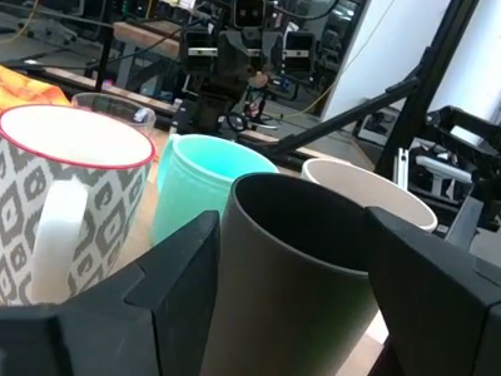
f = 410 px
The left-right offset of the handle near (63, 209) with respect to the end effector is ten centimetres to the left.
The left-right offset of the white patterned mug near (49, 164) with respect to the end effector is ten centimetres to the left.
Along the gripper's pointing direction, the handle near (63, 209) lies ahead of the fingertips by seven centimetres.
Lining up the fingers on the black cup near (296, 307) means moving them one centimetre to the right and four centimetres down.
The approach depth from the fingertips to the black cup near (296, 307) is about two centimetres.
